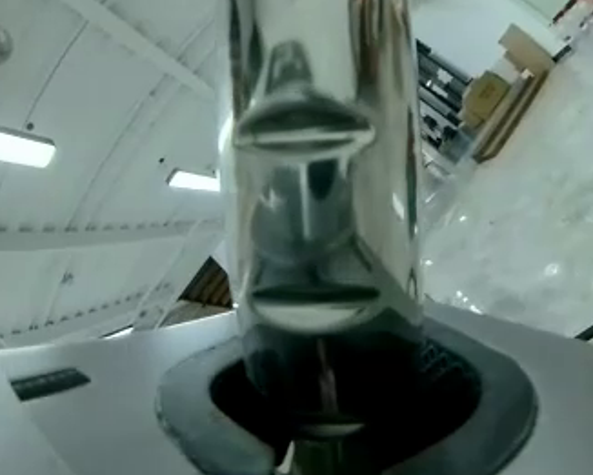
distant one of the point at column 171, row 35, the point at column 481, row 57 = The point at column 481, row 57.
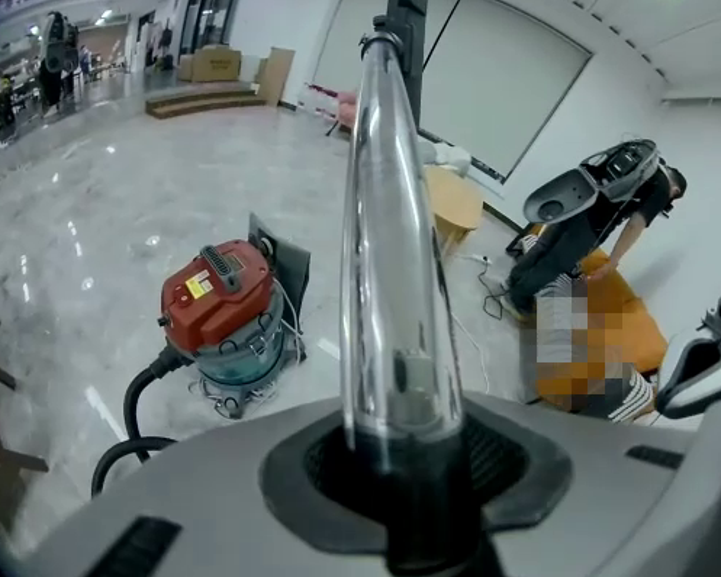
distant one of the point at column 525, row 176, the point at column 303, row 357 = The point at column 525, row 176.
